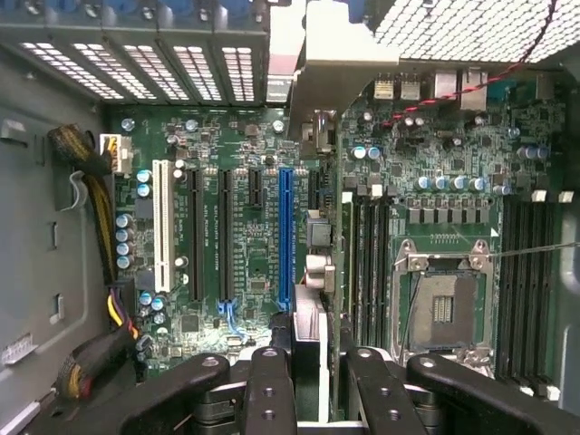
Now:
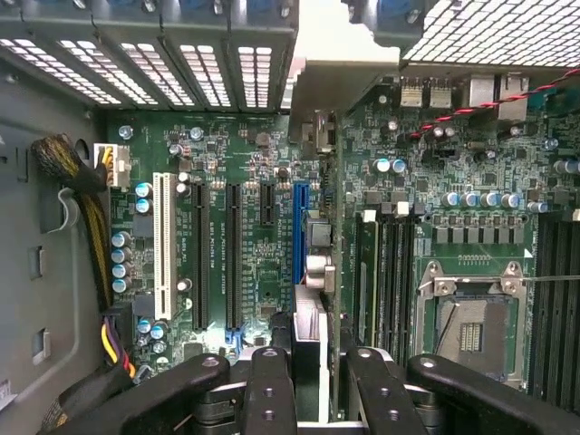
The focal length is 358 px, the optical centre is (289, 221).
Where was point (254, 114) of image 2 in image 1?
[242, 107]
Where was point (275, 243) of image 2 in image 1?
[263, 224]
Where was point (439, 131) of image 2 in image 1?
[410, 121]
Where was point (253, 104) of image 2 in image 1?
[241, 98]
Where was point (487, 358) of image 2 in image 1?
[457, 328]
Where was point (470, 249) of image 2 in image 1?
[441, 229]
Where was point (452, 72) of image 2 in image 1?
[418, 67]
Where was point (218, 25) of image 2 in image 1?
[205, 30]
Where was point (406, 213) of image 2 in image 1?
[380, 195]
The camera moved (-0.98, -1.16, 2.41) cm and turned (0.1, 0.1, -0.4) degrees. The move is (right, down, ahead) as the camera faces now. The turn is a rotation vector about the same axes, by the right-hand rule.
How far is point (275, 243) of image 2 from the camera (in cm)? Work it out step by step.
Match in image 1: (263, 224)
Lens distortion: small
Corrected for the turn = (263, 224) rotated by (-0.1, -0.1, 0.4) degrees = (262, 224)
Disparity in y = 224 - 243 = -19 px
Pixels from centre = 224 - 221 = 3 px
Depth = (focal length * move down - pixels from centre * move ahead) / disparity = (358 * (-1.16) - 3 * 2.41) / (-19) = (-415.28 - 7.23) / (-19) = -422.51 / (-19) = 22.2 cm
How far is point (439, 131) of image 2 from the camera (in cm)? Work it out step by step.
Match in image 1: (410, 121)
Lens distortion: small
Corrected for the turn = (410, 121) rotated by (-0.1, -0.1, 0.4) degrees = (410, 123)
Disparity in x = 410 - 439 = -29 px
Pixels from centre = 410 - 289 = 121 px
Depth = (focal length * move right - pixels from centre * move ahead) / disparity = (358 * (-0.98) - 121 * 2.41) / (-29) = (-350.84 - 291.61) / (-29) = -642.45 / (-29) = 22.2 cm
